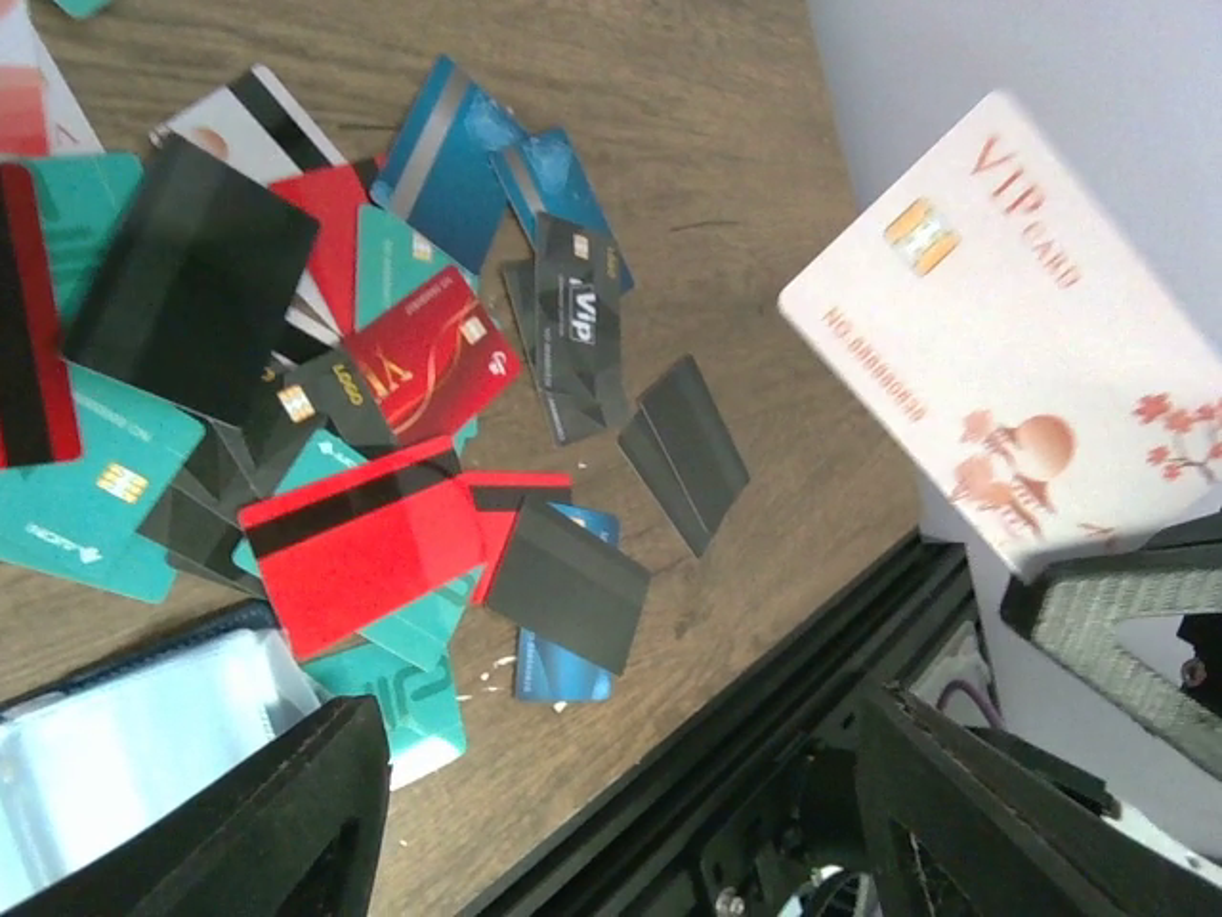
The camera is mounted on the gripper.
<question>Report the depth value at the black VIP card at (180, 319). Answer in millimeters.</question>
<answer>234 mm, roughly.</answer>
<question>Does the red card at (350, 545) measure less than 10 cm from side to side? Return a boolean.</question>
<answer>true</answer>
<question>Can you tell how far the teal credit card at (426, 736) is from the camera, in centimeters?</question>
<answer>The teal credit card at (426, 736) sits about 28.1 cm away.</answer>
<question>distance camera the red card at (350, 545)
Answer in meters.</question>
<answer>It's about 0.265 m away.</answer>
